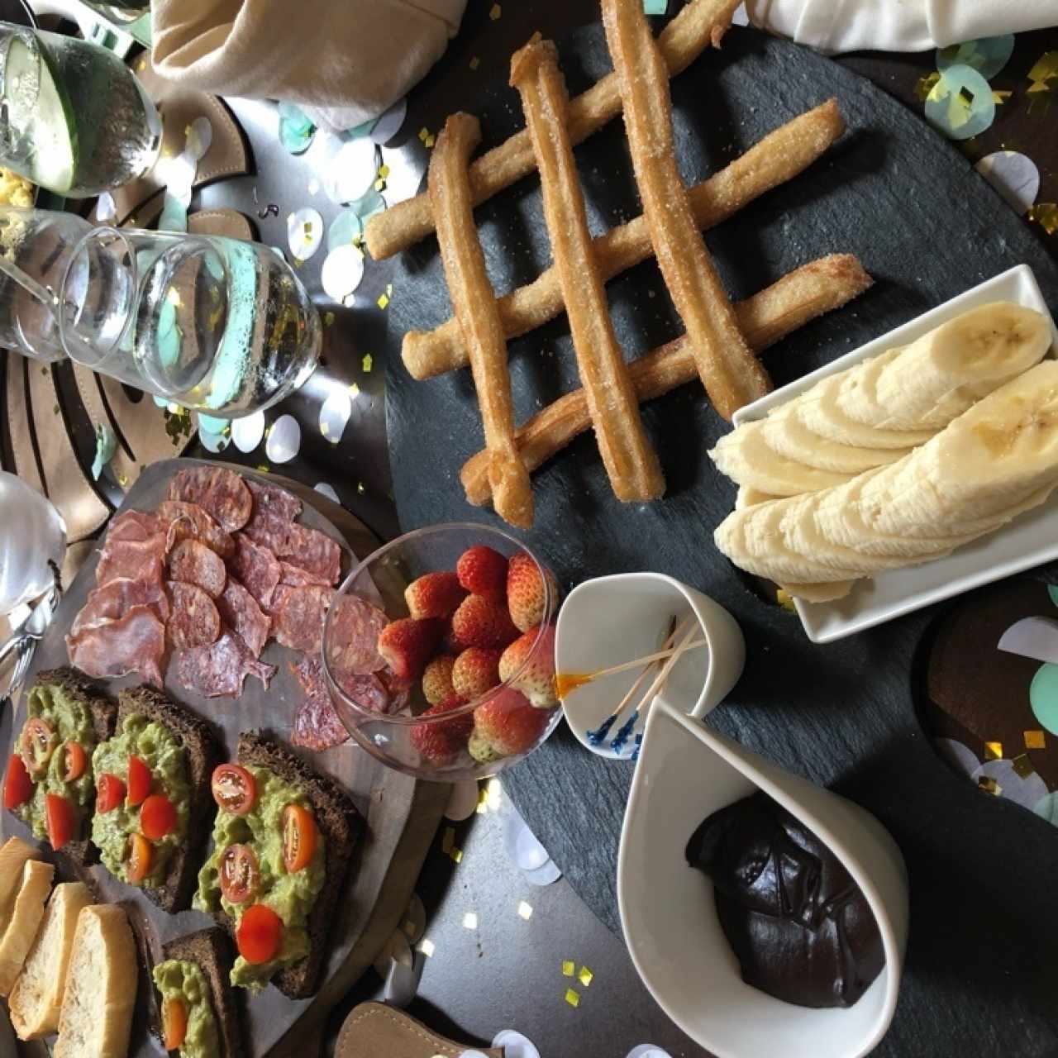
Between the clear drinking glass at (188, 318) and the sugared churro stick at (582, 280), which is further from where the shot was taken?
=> the clear drinking glass
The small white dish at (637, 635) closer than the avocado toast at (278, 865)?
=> yep
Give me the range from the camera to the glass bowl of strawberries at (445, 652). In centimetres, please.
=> 56.7 cm
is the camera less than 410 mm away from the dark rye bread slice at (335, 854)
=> nope
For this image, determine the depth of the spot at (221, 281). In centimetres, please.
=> 64.9 cm
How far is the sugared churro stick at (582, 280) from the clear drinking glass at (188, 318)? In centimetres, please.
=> 19.5 cm
